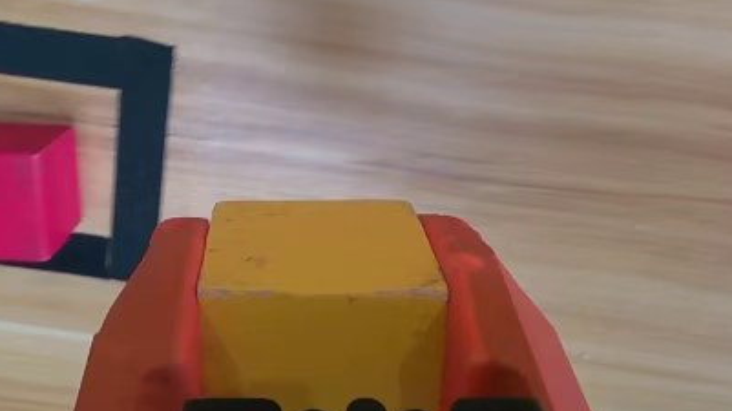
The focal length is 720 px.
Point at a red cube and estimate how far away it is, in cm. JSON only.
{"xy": [2, 179], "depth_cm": 24.3}
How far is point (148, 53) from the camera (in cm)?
26.7
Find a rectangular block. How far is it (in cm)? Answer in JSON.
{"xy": [324, 293], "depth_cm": 11.0}
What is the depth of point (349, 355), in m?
0.12
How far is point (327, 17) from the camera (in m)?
0.26
